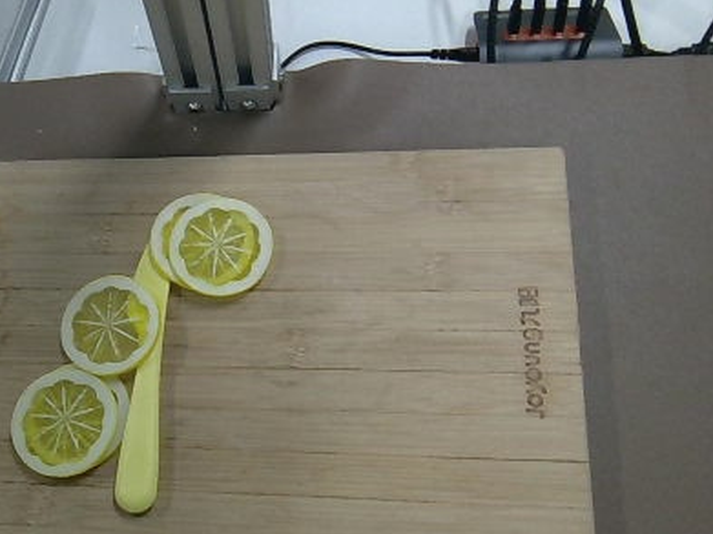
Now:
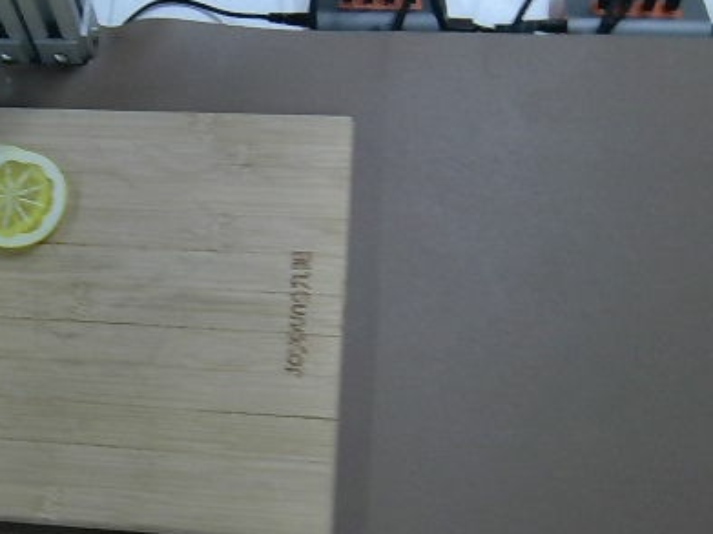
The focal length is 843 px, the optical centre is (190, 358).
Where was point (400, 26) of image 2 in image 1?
[582, 54]
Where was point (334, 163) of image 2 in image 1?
[551, 194]
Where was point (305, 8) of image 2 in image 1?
[463, 43]
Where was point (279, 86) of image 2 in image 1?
[477, 120]
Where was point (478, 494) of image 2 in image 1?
out of view
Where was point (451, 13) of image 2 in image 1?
[616, 40]
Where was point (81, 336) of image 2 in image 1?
[302, 383]
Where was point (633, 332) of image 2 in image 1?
out of view
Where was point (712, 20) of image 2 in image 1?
out of view
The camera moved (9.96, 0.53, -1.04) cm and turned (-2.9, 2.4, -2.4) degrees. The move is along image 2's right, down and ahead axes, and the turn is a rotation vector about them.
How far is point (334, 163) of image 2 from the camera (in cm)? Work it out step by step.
Match in image 1: (551, 194)
Lens distortion: small
With the camera's turn undone = (551, 194) rotated by (2.9, -2.4, 2.4) degrees = (521, 167)
Disparity in x = 521 - 334 = 187 px
Pixels from centre = 521 - 190 = 331 px
Depth = (focal length * move right - pixels from centre * move ahead) / disparity = (843 * 9.96 - 331 * (-1.04)) / 187 = (8396.28 - (-344.24)) / 187 = 8740.52 / 187 = 46.7 cm
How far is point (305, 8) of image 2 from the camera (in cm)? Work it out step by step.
Match in image 1: (463, 43)
Lens distortion: small
With the camera's turn undone = (463, 43) rotated by (2.9, -2.4, 2.4) degrees = (443, 9)
Disparity in x = 443 - 305 = 138 px
Pixels from centre = 443 - 190 = 253 px
Depth = (focal length * move right - pixels from centre * move ahead) / disparity = (843 * 9.96 - 253 * (-1.04)) / 138 = (8396.28 - (-263.12)) / 138 = 8659.4 / 138 = 62.7 cm
